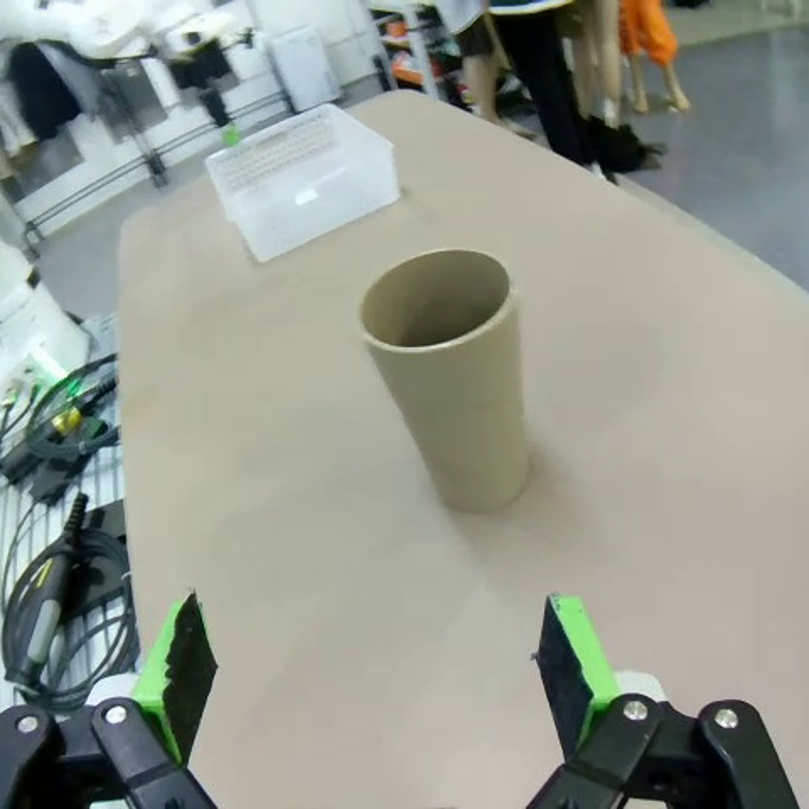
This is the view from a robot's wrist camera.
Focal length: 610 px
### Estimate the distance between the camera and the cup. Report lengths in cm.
31.3 cm.

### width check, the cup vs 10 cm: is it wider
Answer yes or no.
No.

